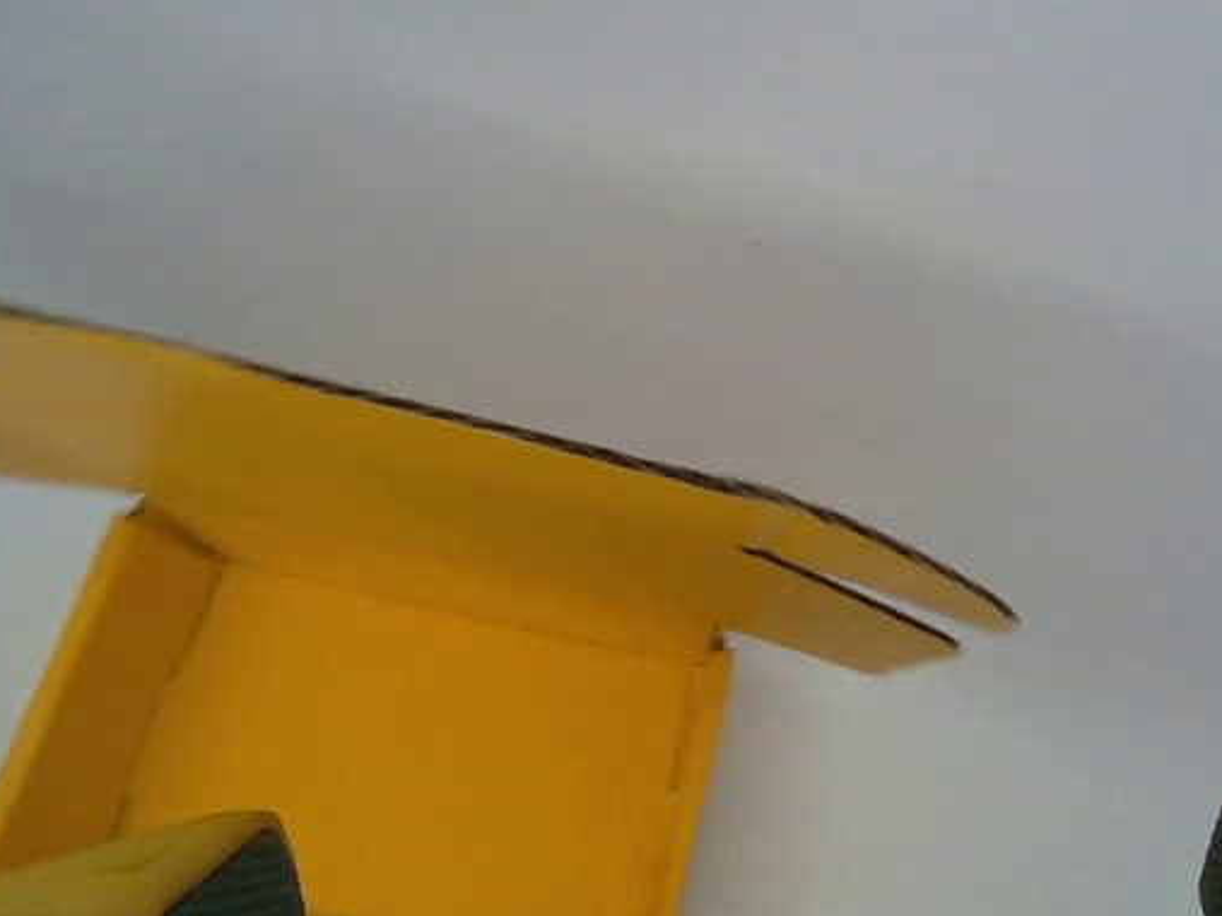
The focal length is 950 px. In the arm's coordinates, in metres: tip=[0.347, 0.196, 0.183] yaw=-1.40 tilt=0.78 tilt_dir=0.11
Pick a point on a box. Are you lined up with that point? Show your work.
Box: at (418, 630)
Spot straight below the gripper: (717, 829)
Gap right in the picture ~ -0.081 m
Gap up in the picture ~ 0.050 m
Picture right, in the arm's axes = (cos(yaw), sin(yaw)) = (cos(-1.40), sin(-1.40)) = (0.170, -0.985)
Picture up, in the arm's axes = (-sin(yaw), cos(yaw)) = (0.985, 0.170)
Move = gap right * picture right + gap up * picture up = -0.081 * (0.170, -0.985) + 0.050 * (0.985, 0.170) = (0.035, 0.088) m
New position = tip + move = (0.347, 0.196) + (0.035, 0.088) = (0.382, 0.284) m
Length of the move = sqrt(0.035**2 + 0.088**2) = 0.095 m
Lined up (within 0.02 m)? 0.095 >= 0.02, so no
